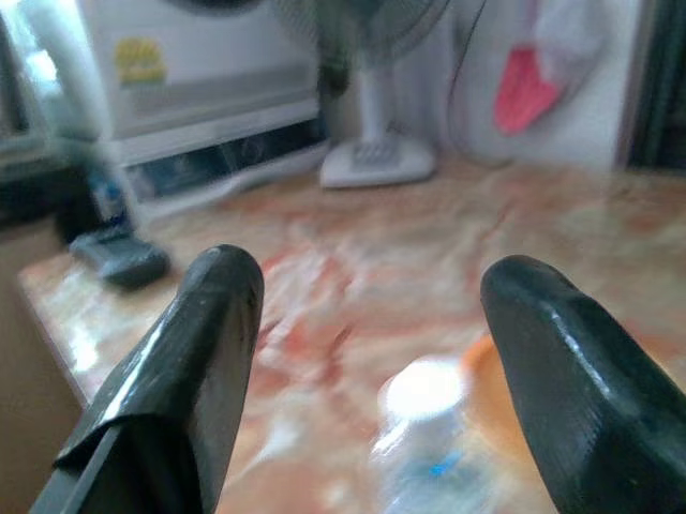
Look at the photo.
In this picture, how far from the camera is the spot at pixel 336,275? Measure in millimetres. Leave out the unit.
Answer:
550
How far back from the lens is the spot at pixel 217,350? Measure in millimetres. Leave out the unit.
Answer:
68
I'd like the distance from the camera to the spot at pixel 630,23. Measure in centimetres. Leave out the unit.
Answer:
78.6
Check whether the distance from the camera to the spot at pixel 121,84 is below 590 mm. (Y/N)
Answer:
N
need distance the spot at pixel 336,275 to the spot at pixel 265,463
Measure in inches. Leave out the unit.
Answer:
10.7
